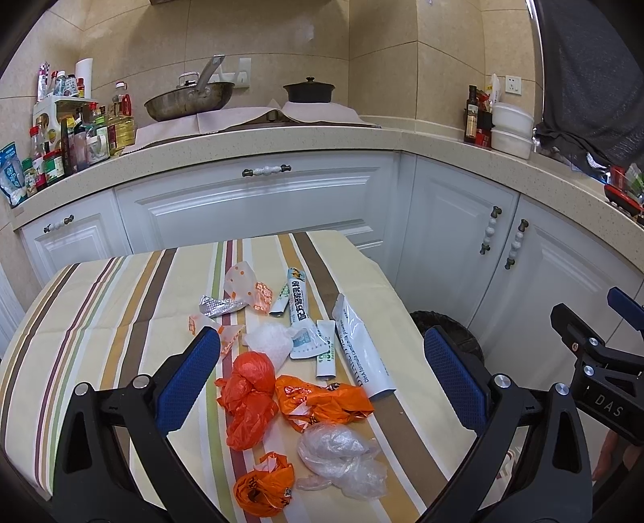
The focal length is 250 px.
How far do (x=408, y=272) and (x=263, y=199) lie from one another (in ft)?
1.704

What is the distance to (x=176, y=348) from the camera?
255 mm

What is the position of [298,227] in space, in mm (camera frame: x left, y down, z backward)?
(68, -90, -680)

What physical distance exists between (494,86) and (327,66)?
30.05 inches

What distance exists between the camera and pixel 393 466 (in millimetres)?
152

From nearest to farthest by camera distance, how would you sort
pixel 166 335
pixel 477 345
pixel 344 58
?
pixel 166 335, pixel 477 345, pixel 344 58

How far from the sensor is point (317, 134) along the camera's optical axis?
0.545m

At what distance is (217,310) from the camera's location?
0.997 ft

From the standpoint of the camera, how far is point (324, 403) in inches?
6.76

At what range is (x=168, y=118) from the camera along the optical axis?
54.3 cm

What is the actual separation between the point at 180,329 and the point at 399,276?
2.433ft

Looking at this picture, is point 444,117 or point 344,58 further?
point 344,58

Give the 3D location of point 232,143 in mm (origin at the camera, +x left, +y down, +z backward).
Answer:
(198, -257, -477)

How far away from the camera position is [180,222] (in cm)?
53.2

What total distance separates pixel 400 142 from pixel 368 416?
0.686 meters

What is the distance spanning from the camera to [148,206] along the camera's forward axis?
476 mm

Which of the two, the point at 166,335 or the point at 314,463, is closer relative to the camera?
the point at 314,463
